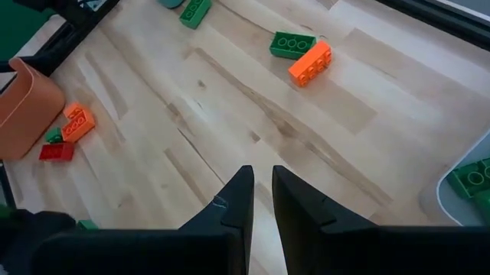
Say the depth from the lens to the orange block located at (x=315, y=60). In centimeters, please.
34.5
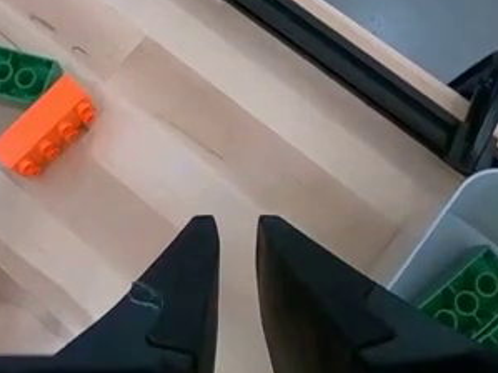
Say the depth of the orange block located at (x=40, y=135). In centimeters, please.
32.1
